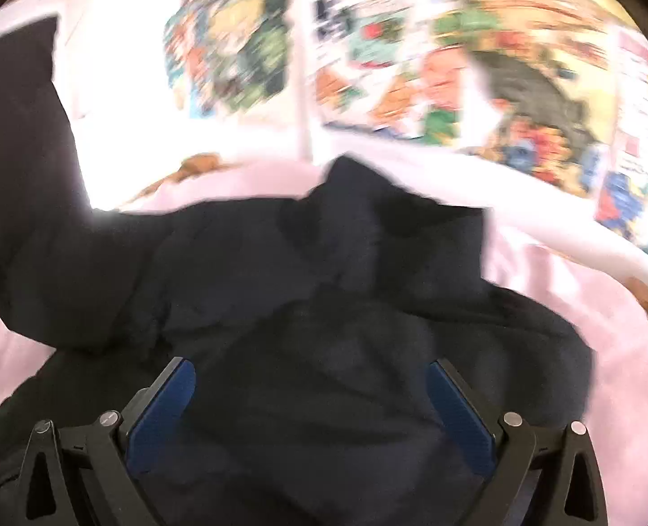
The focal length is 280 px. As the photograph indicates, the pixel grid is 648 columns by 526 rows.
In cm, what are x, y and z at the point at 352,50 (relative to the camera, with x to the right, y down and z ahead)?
(5.2, -36.3, 36.7)

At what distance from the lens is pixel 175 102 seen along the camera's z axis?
0.636 meters

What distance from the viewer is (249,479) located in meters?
0.134

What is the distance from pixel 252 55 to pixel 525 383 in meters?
0.687

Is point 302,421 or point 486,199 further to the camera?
point 486,199

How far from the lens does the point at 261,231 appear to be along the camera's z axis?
0.955 feet

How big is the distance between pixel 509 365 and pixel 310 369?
16.7 cm

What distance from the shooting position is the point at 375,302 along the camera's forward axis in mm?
255

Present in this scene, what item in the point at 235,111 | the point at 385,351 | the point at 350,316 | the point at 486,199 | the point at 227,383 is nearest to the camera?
the point at 227,383

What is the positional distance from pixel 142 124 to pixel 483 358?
3.843ft

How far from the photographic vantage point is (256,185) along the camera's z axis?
16.06 inches

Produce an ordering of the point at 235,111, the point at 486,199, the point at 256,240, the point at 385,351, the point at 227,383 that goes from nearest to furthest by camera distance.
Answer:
the point at 227,383
the point at 385,351
the point at 256,240
the point at 486,199
the point at 235,111

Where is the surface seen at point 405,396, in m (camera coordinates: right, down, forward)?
(0.061, 0.097, 0.180)

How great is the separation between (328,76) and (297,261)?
364 millimetres

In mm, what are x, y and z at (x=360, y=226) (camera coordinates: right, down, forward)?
(38, -39, 289)

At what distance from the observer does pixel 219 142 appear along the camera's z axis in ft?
2.107

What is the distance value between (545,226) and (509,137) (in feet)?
0.533

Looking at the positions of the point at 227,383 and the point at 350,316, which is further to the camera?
the point at 350,316

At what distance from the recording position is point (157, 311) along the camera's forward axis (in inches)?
8.45

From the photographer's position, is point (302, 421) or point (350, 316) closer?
point (302, 421)

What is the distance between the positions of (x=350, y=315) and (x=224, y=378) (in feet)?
0.398

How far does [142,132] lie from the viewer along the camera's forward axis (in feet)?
2.642

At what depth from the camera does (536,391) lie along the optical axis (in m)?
0.155
